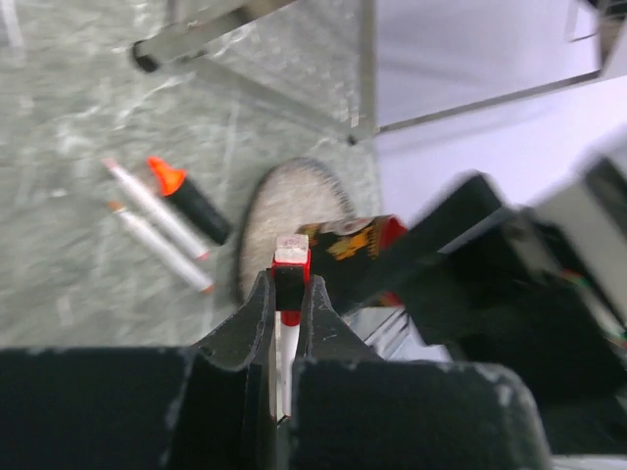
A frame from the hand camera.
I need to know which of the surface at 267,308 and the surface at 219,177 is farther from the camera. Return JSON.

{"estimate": "surface at 219,177"}

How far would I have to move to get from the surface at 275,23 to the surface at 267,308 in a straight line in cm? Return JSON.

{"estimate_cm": 46.2}

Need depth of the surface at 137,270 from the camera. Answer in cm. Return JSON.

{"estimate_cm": 28.4}

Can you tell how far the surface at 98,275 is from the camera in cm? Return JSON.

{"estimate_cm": 25.8}

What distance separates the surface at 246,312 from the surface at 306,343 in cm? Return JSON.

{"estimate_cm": 2.5}

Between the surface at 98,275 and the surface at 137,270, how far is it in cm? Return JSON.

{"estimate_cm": 3.0}

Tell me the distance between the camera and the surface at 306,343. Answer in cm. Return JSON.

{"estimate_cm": 8.3}

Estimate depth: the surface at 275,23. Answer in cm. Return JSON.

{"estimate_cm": 46.8}

